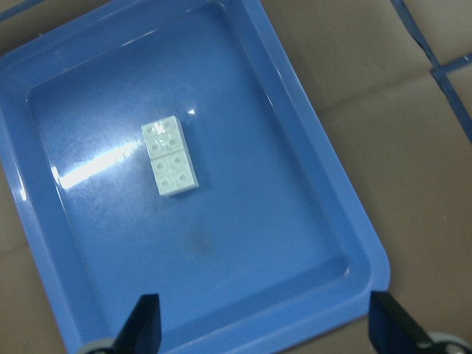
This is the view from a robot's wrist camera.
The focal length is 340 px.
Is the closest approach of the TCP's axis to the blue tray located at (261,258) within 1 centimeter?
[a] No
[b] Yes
[a] No

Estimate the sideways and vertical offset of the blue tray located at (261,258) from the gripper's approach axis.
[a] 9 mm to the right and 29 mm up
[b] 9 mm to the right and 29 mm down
[b] 9 mm to the right and 29 mm down

